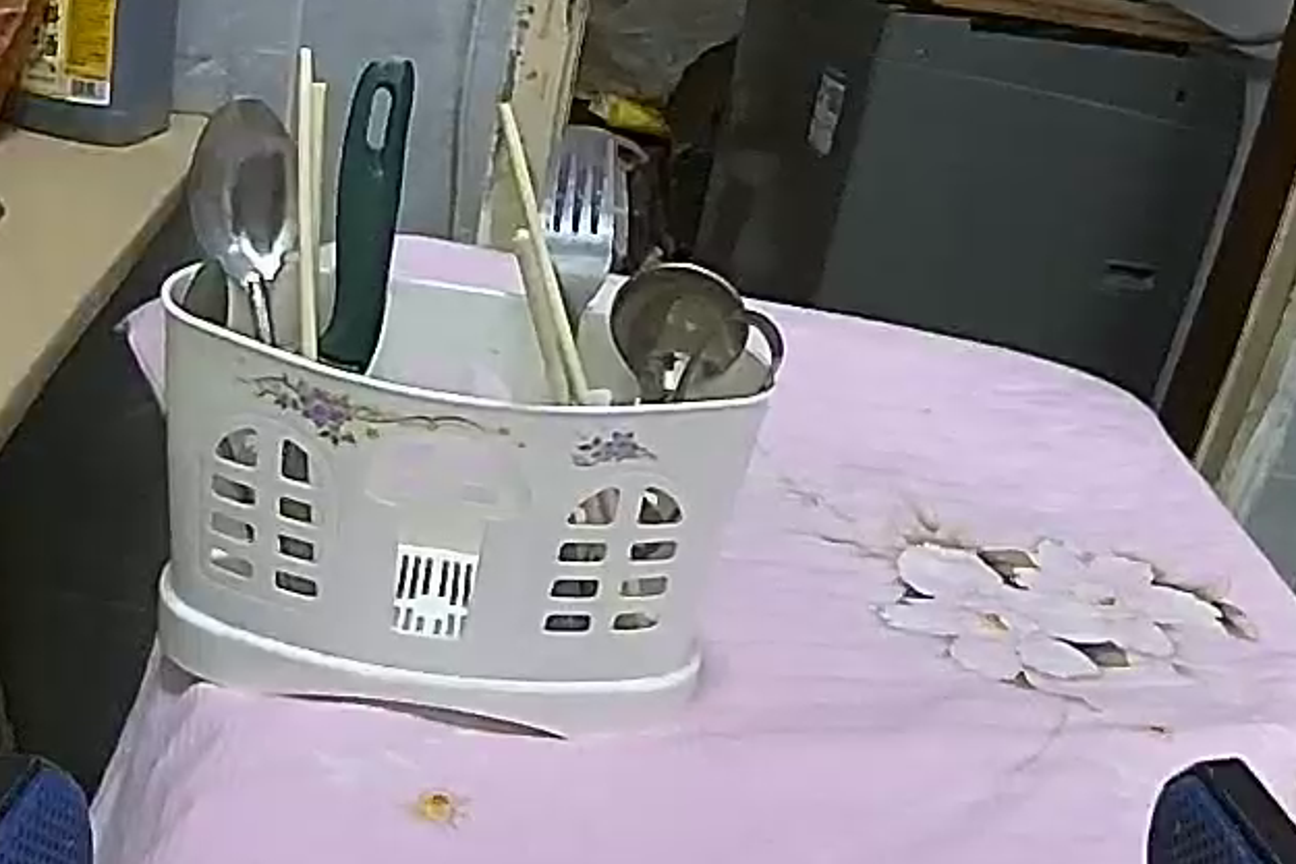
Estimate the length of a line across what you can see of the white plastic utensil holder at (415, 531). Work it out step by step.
True size ≈ 17.6 cm
Edge pixels: (168, 470), (727, 529)
Size in pixels = sqrt((727 - 168)^2 + (529 - 470)^2) = 562 px
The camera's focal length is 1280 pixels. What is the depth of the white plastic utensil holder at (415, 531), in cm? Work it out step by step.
Distance from the camera = focal length * true size / size in pixels = 1280 * 17.6 / 562 = 40.1 cm
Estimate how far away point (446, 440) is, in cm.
36.0
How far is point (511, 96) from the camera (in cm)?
94.2
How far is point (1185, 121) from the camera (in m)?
1.384
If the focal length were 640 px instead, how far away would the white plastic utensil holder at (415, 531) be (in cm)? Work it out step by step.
Distance from the camera = focal length * true size / size in pixels = 640 * 17.6 / 562 = 20.0 cm
